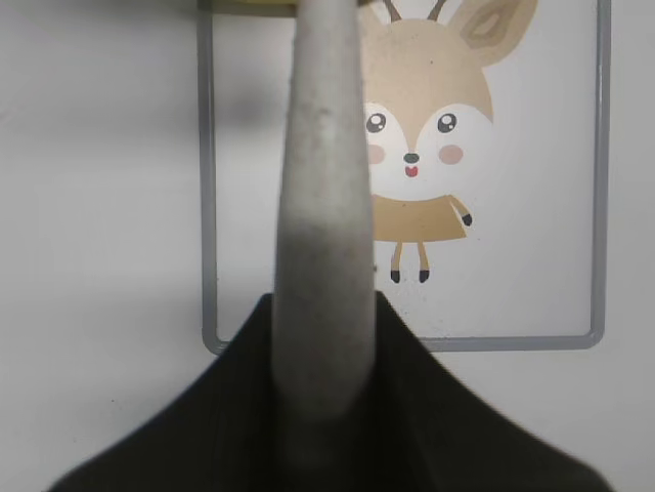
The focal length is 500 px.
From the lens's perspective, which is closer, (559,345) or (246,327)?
(246,327)

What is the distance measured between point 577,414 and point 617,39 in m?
0.213

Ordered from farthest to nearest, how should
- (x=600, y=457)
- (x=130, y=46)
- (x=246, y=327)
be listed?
(x=600, y=457)
(x=130, y=46)
(x=246, y=327)

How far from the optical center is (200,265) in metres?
0.280

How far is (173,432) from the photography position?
6.7 centimetres

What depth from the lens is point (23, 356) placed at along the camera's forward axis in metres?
0.279

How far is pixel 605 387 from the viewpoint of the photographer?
0.962ft

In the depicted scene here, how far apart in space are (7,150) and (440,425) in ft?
0.944

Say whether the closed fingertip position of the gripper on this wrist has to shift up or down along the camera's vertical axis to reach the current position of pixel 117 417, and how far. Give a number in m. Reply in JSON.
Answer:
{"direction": "down", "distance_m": 0.081}

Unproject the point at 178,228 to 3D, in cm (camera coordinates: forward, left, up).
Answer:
(27.9, 8.4, -0.1)

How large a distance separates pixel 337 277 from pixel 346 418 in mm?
22

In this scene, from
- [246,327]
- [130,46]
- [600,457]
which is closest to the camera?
[246,327]

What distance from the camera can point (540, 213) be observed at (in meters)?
0.283

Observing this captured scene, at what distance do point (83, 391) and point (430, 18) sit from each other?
28.0 cm

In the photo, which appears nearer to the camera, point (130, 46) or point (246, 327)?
point (246, 327)

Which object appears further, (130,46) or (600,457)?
(600,457)

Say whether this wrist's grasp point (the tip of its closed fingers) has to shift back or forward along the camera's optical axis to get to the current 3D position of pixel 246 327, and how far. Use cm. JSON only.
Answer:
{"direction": "back", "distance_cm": 2.1}

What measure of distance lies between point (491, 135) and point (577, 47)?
0.067 metres

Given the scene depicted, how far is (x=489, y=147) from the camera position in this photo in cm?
28.0

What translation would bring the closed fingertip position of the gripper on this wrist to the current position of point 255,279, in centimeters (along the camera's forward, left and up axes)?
(15.7, 4.0, -0.3)

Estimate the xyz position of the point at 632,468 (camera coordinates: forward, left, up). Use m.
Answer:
(0.297, -0.178, -0.142)

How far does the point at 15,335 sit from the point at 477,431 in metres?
0.287

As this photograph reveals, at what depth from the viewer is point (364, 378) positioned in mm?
81

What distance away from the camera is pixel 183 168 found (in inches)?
10.92

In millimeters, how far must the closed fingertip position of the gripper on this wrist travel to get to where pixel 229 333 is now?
170

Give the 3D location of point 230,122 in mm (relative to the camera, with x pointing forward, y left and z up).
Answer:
(274, 54, 57)

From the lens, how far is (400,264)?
281 millimetres
